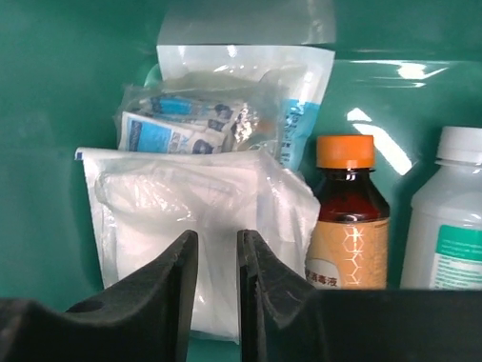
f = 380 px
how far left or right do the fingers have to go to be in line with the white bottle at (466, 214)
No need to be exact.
right 11 centimeters

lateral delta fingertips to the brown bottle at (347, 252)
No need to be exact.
right 6 centimeters

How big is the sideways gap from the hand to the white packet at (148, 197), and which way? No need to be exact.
left 3 centimeters

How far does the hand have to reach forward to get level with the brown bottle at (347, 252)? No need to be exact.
1 centimeter

